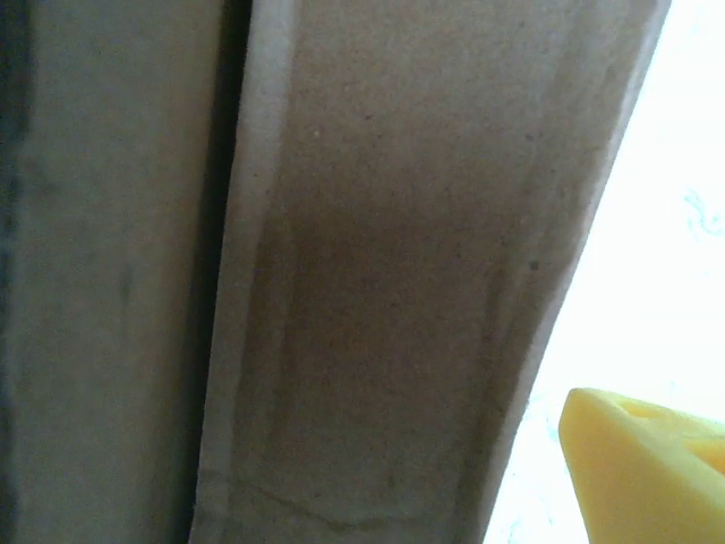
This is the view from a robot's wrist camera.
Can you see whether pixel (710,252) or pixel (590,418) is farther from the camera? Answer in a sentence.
That would be pixel (710,252).
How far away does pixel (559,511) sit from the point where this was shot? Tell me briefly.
About 21.3 centimeters.
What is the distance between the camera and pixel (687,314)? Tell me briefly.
17.8 centimeters from the camera.
